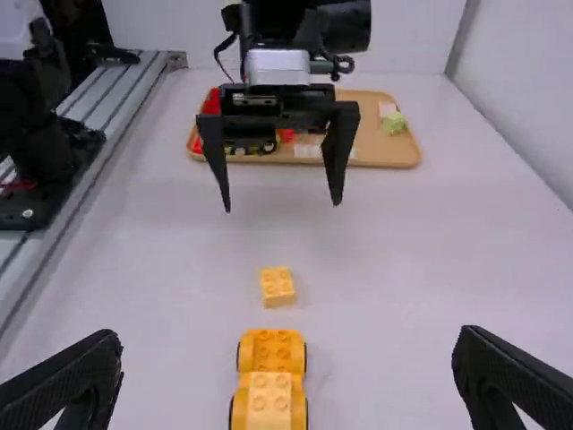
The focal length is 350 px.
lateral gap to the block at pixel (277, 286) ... Left by 1.1 centimeters
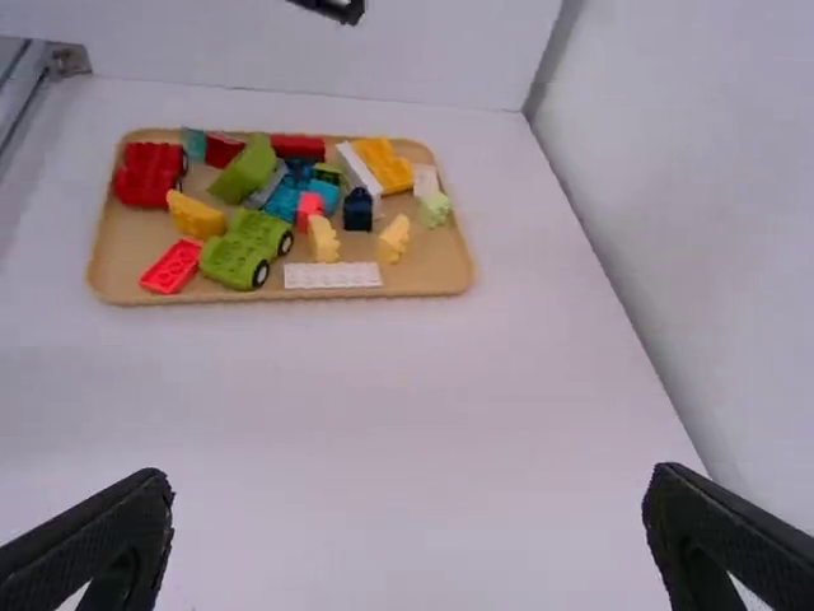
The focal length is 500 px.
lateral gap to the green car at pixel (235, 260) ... Left by 16.6 centimeters
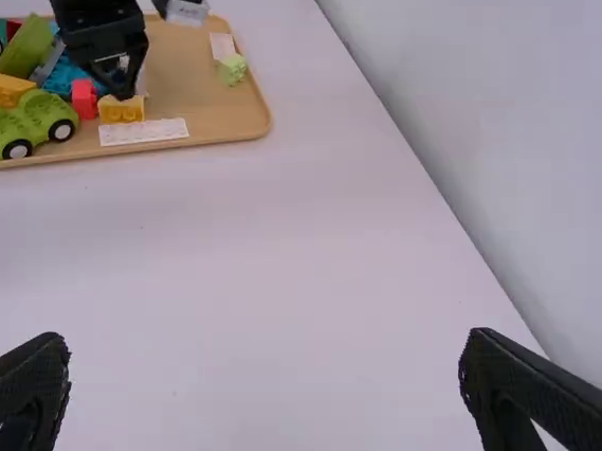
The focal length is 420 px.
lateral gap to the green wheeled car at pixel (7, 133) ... Left by 25.6 centimeters
